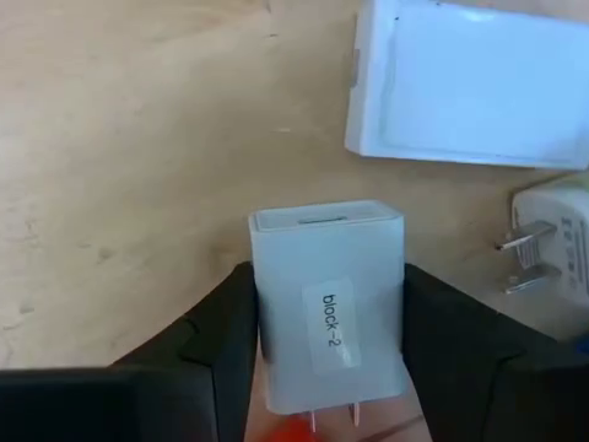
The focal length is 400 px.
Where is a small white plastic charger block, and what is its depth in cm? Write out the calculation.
Location: (328, 246)
Edges: (324, 204), (344, 403)
Apparent size = sqrt((344 - 324)^2 + (403 - 204)^2) = 200 px
True size ≈ 5.0 cm
Depth = focal length * true size / apparent size = 400 * 5.0 / 200 = 10.0 cm
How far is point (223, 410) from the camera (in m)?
0.069
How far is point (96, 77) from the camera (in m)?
0.094
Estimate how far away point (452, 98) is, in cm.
9.0
